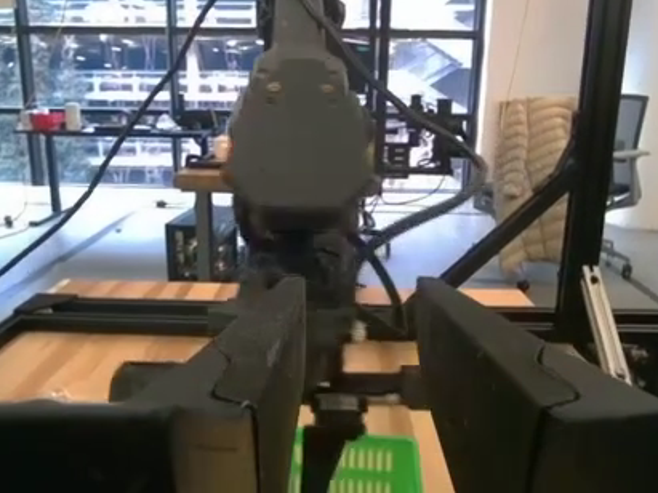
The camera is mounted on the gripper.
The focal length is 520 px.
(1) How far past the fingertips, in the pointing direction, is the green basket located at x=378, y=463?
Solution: Around 21.2 centimeters
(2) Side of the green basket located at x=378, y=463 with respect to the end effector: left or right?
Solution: Right
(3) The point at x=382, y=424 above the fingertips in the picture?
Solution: No
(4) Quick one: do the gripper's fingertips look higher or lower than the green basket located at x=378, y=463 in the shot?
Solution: Higher
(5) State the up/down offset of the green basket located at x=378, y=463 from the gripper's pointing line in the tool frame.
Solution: 26.5 centimeters down
